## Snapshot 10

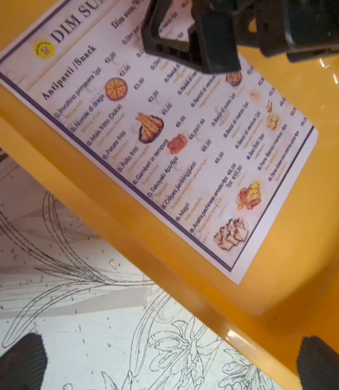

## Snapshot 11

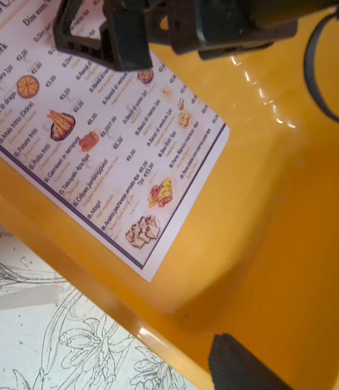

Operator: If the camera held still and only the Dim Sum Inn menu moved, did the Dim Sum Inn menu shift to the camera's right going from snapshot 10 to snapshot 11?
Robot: no
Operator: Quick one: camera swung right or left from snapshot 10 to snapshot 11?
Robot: right
